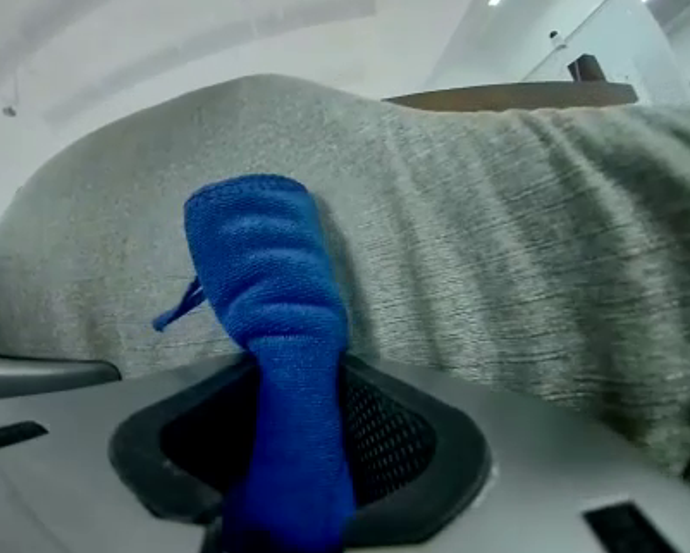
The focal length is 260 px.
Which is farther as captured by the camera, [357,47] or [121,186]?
[357,47]

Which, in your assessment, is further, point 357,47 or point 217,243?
point 357,47

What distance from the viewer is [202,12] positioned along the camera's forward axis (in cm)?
176.8

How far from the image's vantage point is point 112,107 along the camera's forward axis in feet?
8.154

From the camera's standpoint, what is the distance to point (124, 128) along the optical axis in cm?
14.1

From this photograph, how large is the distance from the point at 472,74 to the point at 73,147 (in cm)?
405.4

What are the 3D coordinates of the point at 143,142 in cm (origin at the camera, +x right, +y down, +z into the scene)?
(-14.7, -9.5, 13.9)

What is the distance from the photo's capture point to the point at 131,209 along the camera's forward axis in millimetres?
135

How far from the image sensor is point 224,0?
1.732 m

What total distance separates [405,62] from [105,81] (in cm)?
412.9

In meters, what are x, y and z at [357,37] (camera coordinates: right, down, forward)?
(0.319, -3.446, 2.868)

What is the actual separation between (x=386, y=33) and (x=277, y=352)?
4.120 m

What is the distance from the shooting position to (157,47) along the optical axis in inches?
76.84

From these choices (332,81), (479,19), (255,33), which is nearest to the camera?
(479,19)

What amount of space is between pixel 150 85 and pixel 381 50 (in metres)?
3.509

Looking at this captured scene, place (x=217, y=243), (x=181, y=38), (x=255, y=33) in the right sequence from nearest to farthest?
(x=217, y=243) → (x=181, y=38) → (x=255, y=33)

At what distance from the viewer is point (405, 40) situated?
230.6 centimetres

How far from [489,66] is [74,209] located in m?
4.143

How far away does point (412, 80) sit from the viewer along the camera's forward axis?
2.606 meters

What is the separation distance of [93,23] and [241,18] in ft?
5.935

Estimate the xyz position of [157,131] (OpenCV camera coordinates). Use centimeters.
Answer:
(-13.6, -10.3, 14.0)

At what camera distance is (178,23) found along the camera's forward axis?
1763mm

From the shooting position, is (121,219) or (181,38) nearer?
(121,219)
